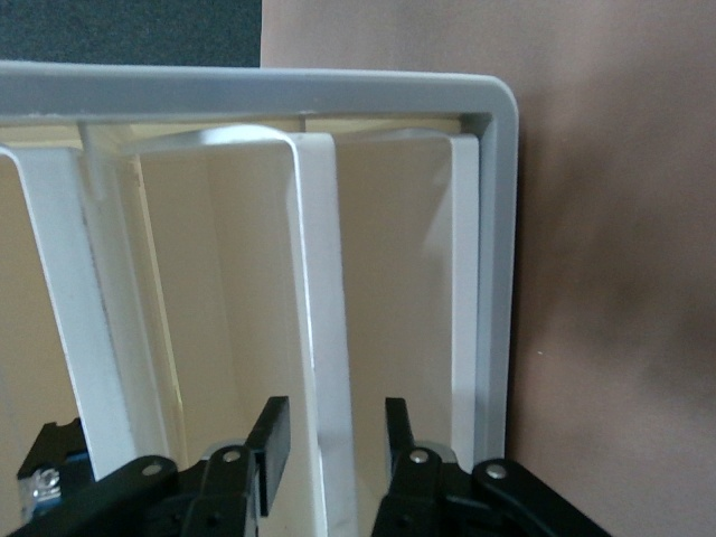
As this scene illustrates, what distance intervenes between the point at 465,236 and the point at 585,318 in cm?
5.3

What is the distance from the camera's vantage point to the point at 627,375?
0.473 ft

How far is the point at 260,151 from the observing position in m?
0.138

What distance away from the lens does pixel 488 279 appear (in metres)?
0.173

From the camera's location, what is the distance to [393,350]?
24.0 centimetres

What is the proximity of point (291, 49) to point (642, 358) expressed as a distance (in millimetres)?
409

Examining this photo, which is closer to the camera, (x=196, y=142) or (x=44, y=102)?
(x=44, y=102)

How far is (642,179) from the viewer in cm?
13.1

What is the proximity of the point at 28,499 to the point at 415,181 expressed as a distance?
17.5 cm

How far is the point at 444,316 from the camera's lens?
187mm

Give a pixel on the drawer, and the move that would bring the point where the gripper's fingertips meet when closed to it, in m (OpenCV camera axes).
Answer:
(323,335), offset (-0.001, -0.043, -0.031)

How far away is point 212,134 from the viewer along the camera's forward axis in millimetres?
123

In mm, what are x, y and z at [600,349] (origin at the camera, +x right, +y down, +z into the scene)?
(84, 27, 152)

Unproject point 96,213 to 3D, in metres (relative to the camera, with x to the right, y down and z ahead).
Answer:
(-0.074, -0.017, 0.120)

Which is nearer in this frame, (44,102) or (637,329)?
(44,102)

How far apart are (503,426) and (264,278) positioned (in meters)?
0.131

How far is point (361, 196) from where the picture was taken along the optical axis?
238 millimetres

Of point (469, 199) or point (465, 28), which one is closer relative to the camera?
point (469, 199)
